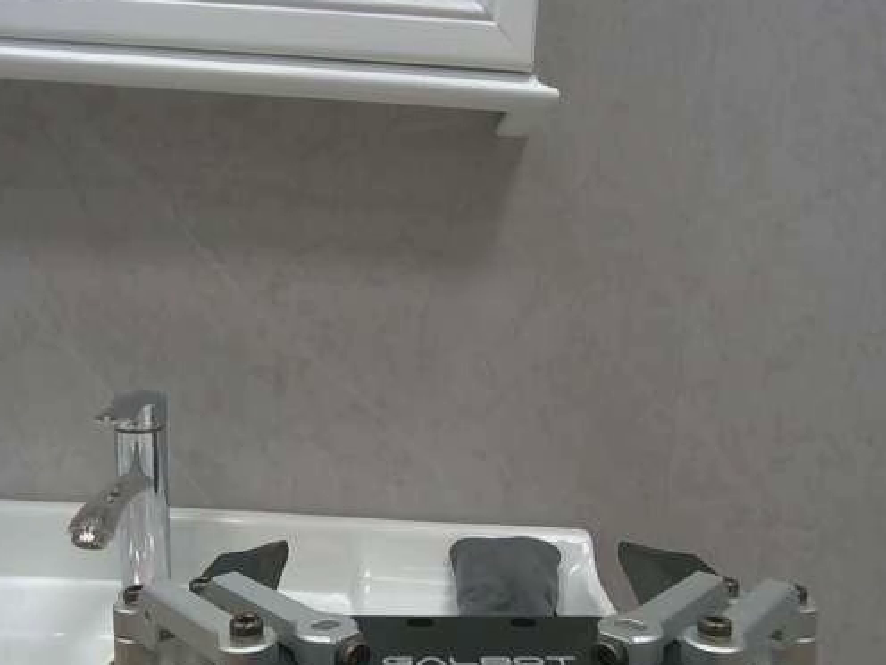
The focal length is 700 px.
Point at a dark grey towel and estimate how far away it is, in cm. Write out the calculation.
Location: (506, 576)
Endpoints: (454, 577), (558, 577)
Span in pixels = 558 − 454 = 104 px
True span ≈ 8.7 cm
Depth = focal length × true span ÷ span in pixels = 700 × 8.7 ÷ 104 = 58.6 cm
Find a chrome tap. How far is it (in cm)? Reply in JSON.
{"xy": [145, 555], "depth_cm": 59.1}
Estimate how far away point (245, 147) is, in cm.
60.8
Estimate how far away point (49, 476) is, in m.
0.658
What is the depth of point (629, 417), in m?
0.663
